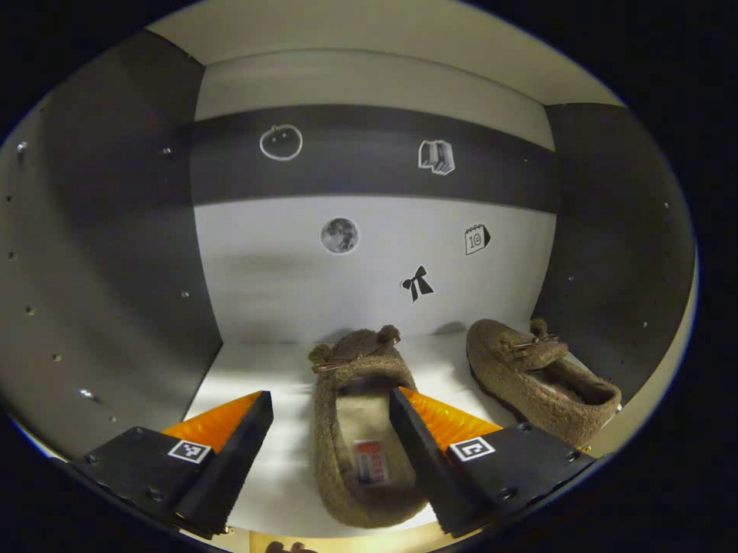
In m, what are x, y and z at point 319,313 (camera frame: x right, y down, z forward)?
(-0.060, 0.052, 0.294)

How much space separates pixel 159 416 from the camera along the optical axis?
109 mm

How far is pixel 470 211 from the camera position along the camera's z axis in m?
0.277

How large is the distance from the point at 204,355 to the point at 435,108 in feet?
1.397

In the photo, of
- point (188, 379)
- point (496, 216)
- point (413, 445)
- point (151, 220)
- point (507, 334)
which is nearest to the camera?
point (413, 445)

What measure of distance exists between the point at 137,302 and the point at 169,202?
0.110 m

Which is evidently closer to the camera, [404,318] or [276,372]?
[276,372]

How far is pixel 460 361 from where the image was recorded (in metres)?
0.293

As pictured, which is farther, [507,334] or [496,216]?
[496,216]

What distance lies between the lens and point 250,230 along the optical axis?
0.780ft

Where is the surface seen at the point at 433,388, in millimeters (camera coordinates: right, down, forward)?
(78, 141, 246)

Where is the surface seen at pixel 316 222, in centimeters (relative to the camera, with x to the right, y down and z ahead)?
(-5.4, -6.6, 25.1)

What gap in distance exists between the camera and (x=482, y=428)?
8.5 centimetres

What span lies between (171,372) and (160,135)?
24.4 centimetres

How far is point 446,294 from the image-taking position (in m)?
0.317

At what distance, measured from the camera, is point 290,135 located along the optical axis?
0.208 m

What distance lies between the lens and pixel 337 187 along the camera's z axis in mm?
241

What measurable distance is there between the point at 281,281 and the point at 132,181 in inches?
7.87

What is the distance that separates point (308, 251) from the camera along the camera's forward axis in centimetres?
26.1

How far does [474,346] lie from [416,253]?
14.3cm

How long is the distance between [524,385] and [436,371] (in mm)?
123

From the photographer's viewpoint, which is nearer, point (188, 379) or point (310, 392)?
point (188, 379)

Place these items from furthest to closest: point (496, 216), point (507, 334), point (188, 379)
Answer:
1. point (496, 216)
2. point (507, 334)
3. point (188, 379)
